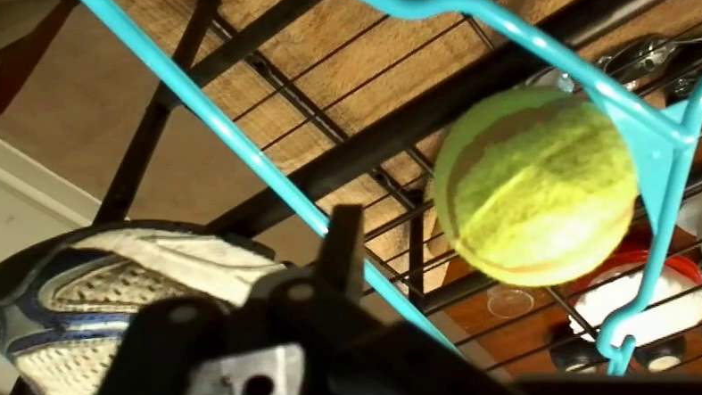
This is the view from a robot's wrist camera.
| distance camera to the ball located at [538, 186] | 183mm |
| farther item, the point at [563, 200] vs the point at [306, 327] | the point at [563, 200] |
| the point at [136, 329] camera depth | 108mm |
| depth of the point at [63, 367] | 229mm |
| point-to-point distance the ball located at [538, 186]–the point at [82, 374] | 163mm |
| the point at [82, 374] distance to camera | 232mm |
